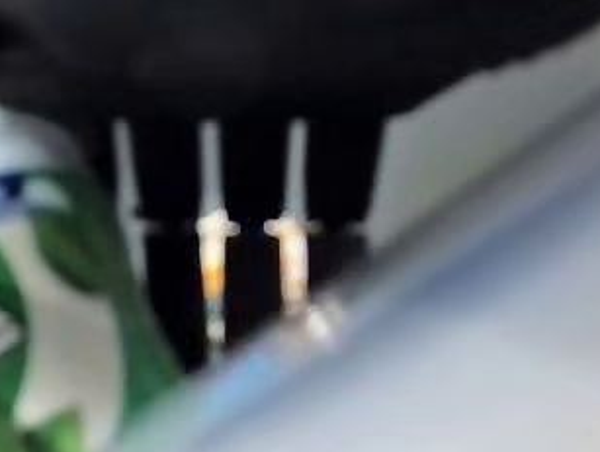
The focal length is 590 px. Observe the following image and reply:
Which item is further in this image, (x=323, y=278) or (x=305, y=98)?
(x=323, y=278)

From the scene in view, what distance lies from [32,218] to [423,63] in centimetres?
5.4

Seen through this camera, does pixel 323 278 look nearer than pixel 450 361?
No

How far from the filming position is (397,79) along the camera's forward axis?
0.229 ft

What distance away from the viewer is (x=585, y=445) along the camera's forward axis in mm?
83

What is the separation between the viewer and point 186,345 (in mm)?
93

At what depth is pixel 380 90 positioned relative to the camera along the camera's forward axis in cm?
7.1

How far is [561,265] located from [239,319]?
0.049 meters

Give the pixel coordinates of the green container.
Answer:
[14,333]

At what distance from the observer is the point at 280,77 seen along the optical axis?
0.222 ft

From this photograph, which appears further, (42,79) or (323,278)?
(323,278)

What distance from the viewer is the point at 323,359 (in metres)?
0.082

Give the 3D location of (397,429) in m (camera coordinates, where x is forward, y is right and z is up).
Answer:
(0.082, 0.013, -0.028)

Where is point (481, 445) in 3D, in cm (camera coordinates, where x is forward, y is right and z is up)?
(8.2, 2.4, -3.0)

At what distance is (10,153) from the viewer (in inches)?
3.18

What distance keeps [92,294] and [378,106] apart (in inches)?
1.77

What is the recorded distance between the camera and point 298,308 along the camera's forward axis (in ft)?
0.305

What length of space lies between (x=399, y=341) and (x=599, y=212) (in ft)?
0.092
